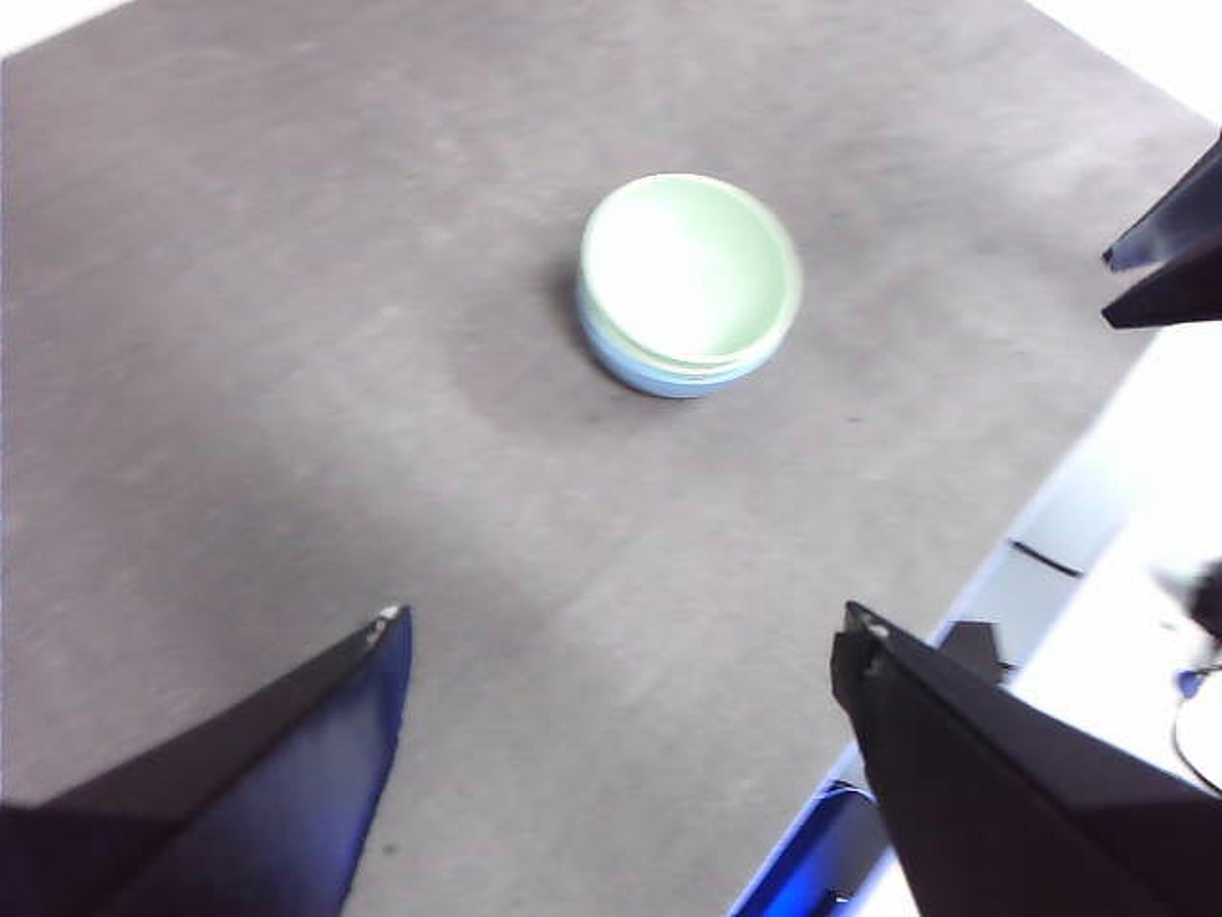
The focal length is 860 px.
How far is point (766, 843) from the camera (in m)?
0.476
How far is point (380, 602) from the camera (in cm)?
51.2
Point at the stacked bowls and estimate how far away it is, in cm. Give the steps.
Position in the image: (688, 285)
Endpoints: (575, 286), (800, 286)
Apparent span = 800 - 575 = 225 px
Real span ≈ 15.2 cm
Distance from the camera = focal length × real span / apparent span = 860 × 15.2 / 225 = 58.1 cm
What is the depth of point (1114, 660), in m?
0.545
